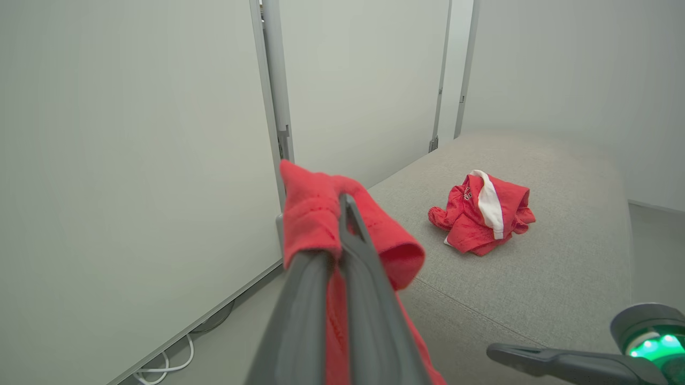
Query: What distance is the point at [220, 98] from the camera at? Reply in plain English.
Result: The distance between the lens and the point at [220, 98] is 57.3cm.
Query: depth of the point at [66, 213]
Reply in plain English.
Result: Along the camera's viewing axis, the point at [66, 213] is 41.7cm out.
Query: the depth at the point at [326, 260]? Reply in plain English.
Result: The depth of the point at [326, 260] is 7.4cm.
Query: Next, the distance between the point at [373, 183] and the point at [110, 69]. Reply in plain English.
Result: As the crow flies, the point at [373, 183] to the point at [110, 69] is 95.3cm.
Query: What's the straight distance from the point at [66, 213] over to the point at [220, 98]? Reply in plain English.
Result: The direct distance between the point at [66, 213] and the point at [220, 98] works out to 34.6cm.
